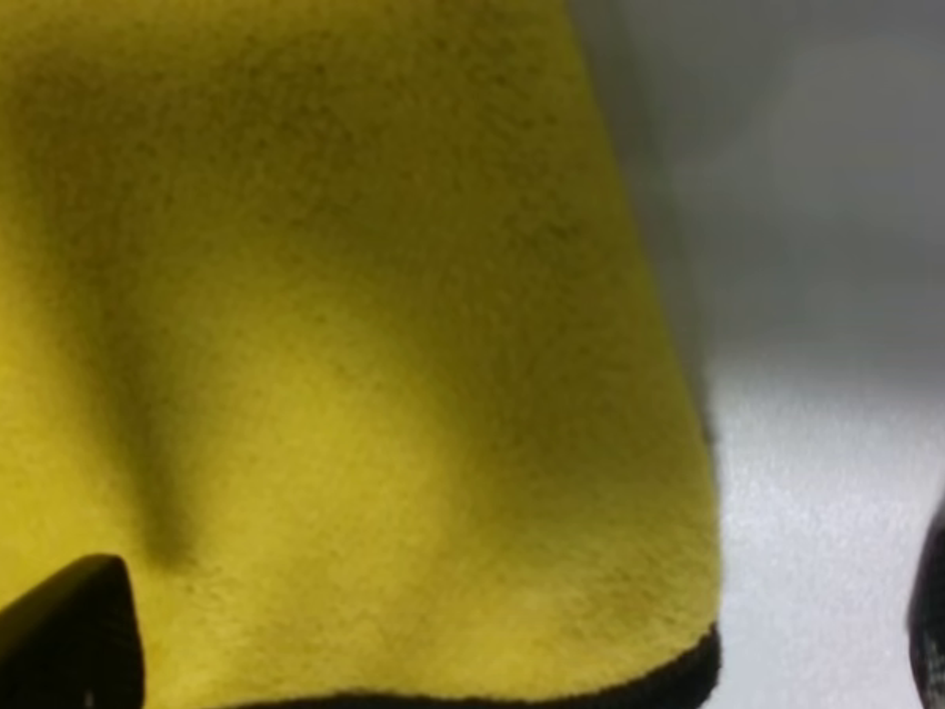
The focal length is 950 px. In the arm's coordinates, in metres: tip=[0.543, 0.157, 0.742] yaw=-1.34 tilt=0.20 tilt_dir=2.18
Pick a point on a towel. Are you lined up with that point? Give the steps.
Towel: pixel (325, 355)
Spot straight below the gripper: (525, 575)
Offset right in the image ≈ -0.028 m
Offset up in the image ≈ 0.030 m
Image right, in the arm's axes = (cos(yaw), sin(yaw)) = (cos(-1.34), sin(-1.34)) = (0.229, -0.973)
Image up, in the arm's axes = (-sin(yaw), cos(yaw)) = (0.973, 0.229)
Move = offset right × image right + offset up × image up = -0.028 × (0.229, -0.973) + 0.030 × (0.973, 0.229) = (0.023, 0.034) m
Target = tip + move = (0.543, 0.157) + (0.023, 0.034) = (0.566, 0.191) m
Length of the move = √(0.023² + 0.034²) = 0.041 m
Lined up (within 0.02 m)? 0.041 ≥ 0.02, so no
